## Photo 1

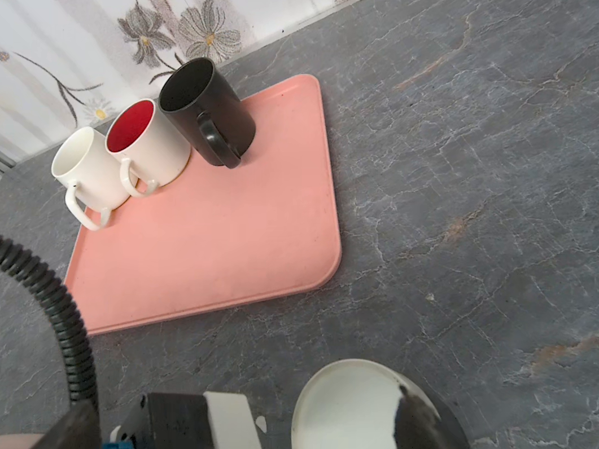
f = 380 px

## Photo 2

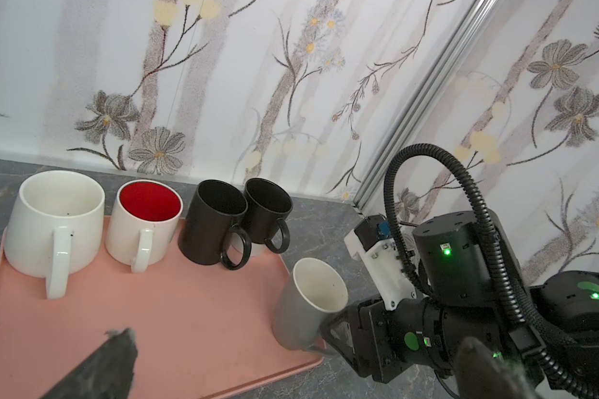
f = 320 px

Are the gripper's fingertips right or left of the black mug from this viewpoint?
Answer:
right
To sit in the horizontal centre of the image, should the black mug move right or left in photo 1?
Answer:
right
